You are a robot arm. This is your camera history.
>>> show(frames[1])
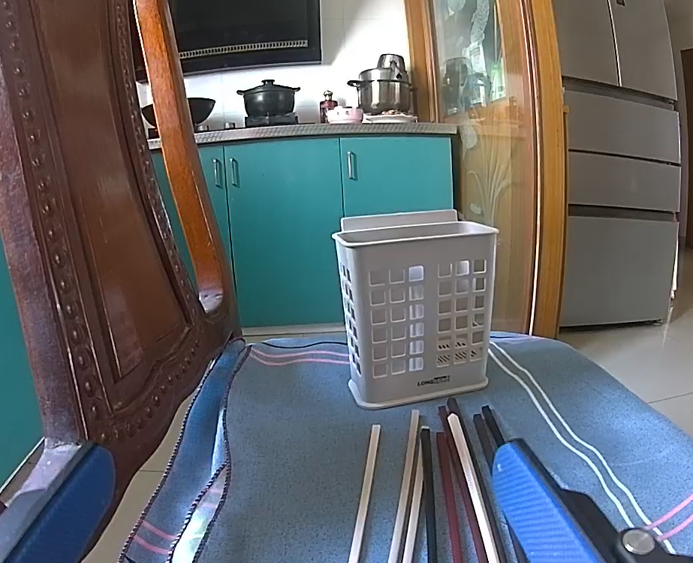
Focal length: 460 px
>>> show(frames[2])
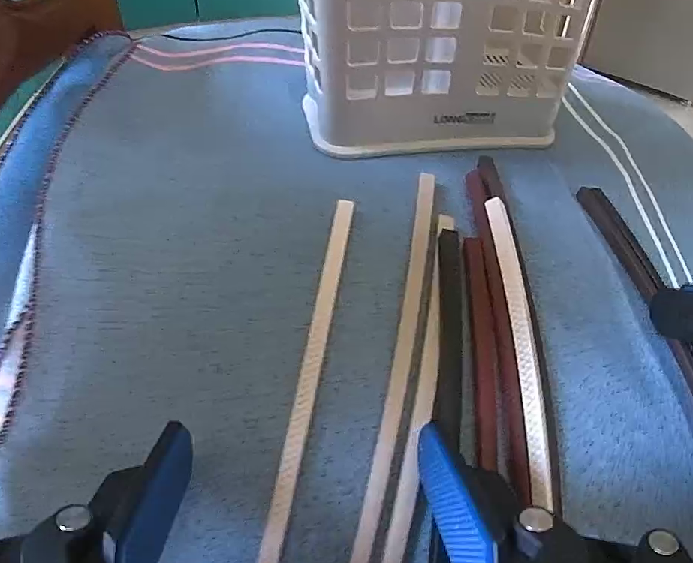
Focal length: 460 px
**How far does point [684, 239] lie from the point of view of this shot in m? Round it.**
0.2 metres.

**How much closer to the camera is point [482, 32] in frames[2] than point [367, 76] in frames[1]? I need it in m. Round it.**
1.7 metres.

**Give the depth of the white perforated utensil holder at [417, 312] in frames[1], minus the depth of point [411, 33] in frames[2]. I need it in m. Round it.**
0.2 metres.

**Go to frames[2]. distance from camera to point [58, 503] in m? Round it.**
0.1 metres.

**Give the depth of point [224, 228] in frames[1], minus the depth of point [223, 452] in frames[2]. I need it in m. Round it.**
1.5 metres.

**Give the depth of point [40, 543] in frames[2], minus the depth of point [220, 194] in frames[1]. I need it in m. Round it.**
-1.6 metres.

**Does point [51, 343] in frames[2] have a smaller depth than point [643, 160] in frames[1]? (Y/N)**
Y.

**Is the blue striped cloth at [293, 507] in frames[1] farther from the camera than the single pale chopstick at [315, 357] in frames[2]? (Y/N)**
Y.

